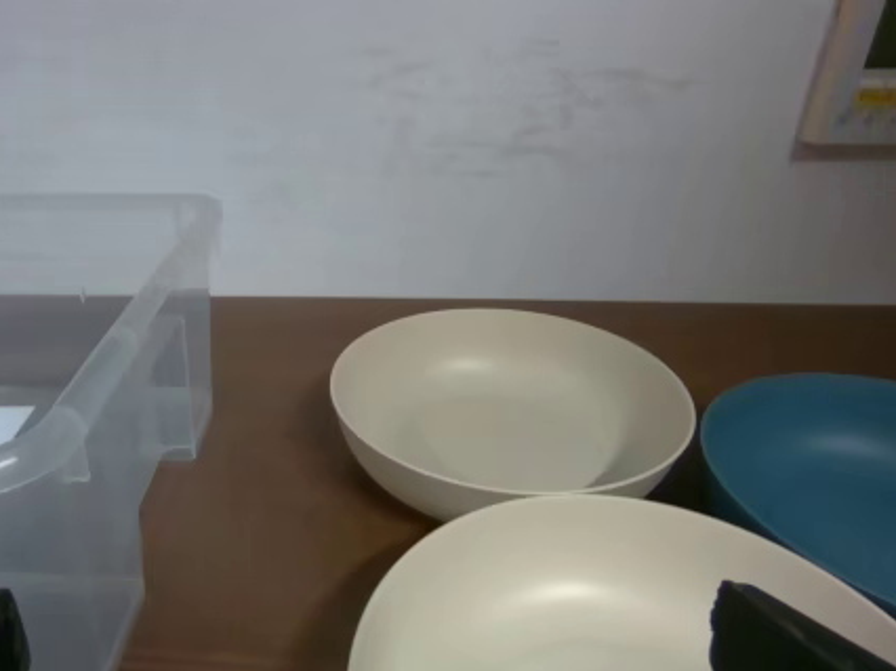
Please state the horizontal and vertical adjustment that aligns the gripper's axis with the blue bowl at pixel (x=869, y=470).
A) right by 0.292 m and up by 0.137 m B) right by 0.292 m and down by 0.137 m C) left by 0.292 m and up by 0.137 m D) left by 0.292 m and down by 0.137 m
B) right by 0.292 m and down by 0.137 m
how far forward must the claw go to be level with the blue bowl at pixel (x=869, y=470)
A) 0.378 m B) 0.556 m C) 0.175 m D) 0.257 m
D) 0.257 m
